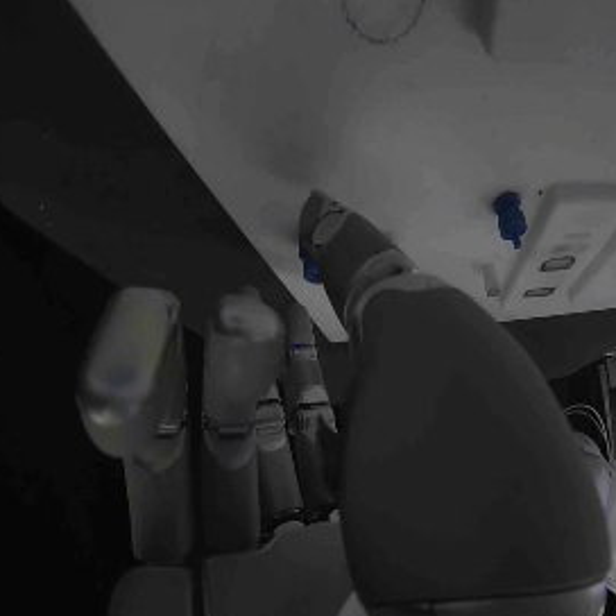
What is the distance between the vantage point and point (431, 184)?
0.411 feet

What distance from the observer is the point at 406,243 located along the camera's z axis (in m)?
0.163

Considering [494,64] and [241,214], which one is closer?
[494,64]

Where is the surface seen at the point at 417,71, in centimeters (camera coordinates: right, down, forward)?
(3.3, -6.3, 8.4)

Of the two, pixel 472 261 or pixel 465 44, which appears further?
pixel 472 261

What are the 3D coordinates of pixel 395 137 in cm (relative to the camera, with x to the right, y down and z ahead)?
(3.2, -5.3, 10.7)

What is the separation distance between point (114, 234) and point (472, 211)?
0.202m

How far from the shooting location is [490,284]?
170 millimetres

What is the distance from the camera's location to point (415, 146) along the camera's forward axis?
0.357ft

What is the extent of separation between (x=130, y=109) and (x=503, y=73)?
0.136 m

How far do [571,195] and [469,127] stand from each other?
0.067 metres

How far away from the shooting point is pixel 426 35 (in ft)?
0.241

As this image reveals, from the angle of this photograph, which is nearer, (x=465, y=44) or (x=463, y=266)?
(x=465, y=44)

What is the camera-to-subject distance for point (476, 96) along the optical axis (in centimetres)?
8.7

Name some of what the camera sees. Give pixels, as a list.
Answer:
- peg [309, 268]

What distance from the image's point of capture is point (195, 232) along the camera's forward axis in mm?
167

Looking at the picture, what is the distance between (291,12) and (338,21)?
14mm

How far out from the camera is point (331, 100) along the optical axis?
0.318ft
